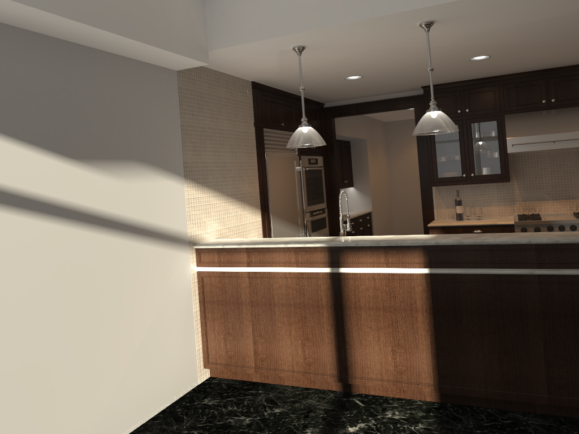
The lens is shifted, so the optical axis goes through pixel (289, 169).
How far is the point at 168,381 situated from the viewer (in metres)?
3.60

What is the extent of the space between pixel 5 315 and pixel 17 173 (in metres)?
0.72

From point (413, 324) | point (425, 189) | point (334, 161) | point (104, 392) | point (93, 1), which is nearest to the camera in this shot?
point (93, 1)

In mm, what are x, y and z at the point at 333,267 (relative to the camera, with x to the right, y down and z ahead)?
(311, 690, 3541)

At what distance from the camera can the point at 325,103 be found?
278 inches

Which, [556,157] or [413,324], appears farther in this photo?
[556,157]

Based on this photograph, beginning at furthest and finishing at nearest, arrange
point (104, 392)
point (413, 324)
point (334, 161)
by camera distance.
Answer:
point (334, 161) → point (413, 324) → point (104, 392)

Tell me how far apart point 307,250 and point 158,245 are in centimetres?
108

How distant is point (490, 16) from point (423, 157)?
3185 millimetres

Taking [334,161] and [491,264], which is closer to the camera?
[491,264]

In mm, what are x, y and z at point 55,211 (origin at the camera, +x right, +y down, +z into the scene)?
(-1329, 237, 2831)

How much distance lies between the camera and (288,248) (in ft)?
12.1

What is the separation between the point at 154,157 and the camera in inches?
144

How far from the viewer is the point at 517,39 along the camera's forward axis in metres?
4.19

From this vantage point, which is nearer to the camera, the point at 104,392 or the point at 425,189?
the point at 104,392

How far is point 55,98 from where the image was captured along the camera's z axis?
289 cm

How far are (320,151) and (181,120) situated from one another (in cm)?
310

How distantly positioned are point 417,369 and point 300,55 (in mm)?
2430

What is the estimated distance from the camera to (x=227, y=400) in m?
3.59

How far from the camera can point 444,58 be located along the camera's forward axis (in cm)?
472

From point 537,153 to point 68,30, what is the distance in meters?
5.29

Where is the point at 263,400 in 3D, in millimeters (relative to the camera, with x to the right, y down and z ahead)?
(-183, 1645, 3560)

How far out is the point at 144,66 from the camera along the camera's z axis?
11.9 feet
